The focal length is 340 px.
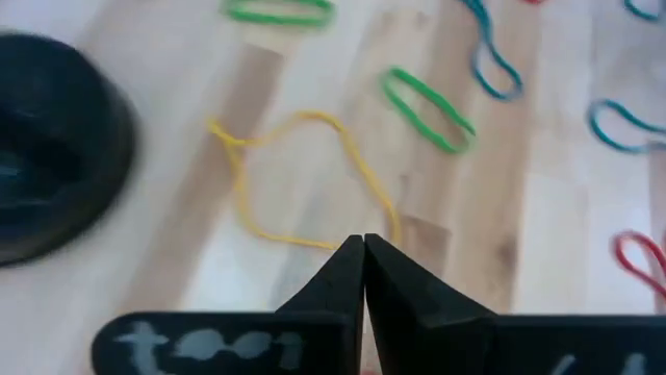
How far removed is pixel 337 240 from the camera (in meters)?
0.19

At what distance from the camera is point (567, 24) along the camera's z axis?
27.7 cm

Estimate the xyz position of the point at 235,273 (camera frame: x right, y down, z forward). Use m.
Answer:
(-0.054, 0.044, 0.181)

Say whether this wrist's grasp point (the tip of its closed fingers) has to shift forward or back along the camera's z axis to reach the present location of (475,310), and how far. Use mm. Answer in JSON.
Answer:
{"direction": "back", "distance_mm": 49}

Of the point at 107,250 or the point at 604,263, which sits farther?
the point at 604,263

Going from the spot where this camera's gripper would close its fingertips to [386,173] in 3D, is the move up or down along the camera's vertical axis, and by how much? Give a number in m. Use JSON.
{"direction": "up", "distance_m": 0.030}

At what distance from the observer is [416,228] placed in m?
0.20

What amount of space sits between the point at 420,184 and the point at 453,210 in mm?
25

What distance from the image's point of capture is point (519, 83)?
0.816 ft

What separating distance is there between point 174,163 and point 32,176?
6.3cm

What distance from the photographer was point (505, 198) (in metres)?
0.21

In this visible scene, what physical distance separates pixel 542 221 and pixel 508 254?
0.04 m

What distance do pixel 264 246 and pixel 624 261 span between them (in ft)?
0.73

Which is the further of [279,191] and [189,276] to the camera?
[279,191]

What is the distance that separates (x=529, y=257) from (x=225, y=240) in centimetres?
18.0

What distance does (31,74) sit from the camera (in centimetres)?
17.3

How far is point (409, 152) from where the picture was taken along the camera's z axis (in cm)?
21.8

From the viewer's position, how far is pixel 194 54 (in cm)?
22.3

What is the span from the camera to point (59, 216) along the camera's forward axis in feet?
0.52

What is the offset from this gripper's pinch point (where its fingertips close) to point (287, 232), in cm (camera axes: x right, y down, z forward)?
(-3.7, 0.5, 8.2)

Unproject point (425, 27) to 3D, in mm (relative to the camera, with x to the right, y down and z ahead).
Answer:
(69, -125, 256)

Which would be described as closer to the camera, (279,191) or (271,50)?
(279,191)

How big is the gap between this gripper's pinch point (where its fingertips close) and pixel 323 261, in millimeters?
83

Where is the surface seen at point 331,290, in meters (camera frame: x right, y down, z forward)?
(-0.001, 0.020, 0.068)

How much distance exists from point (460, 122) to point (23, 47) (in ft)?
0.85
